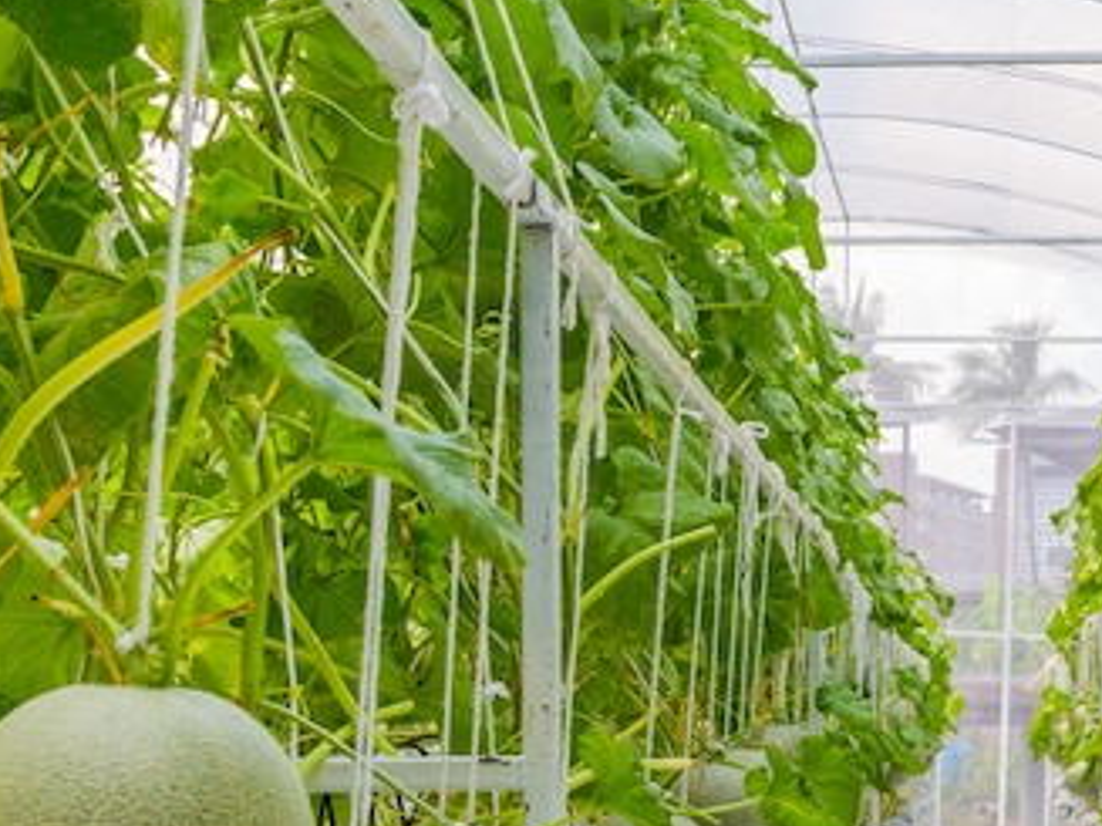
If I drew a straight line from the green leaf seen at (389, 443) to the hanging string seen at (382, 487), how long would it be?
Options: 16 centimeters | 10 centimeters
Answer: 16 centimeters
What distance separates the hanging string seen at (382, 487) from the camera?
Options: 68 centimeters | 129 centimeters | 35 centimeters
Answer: 129 centimeters
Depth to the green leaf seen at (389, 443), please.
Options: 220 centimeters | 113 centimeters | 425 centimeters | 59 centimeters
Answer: 113 centimeters
